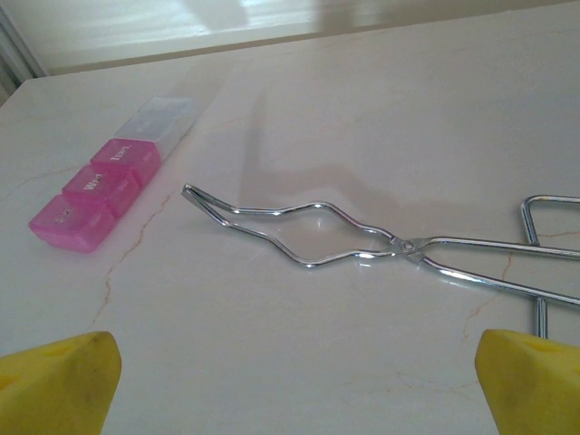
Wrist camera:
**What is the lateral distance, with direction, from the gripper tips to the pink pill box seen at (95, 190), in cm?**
left 12.8

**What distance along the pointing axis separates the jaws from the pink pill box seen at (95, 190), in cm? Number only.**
14.3

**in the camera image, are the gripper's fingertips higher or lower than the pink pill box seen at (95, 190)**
lower

